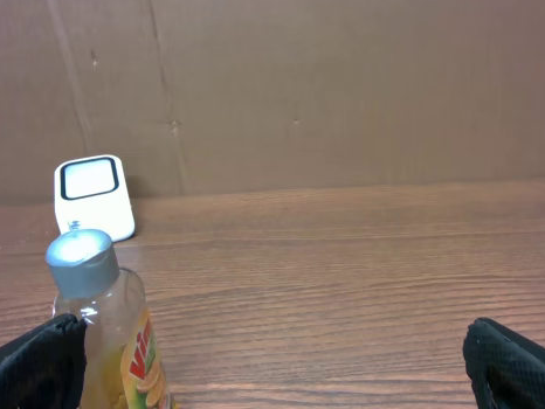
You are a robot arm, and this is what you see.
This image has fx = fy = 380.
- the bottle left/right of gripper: left
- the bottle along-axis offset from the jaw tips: 8 cm
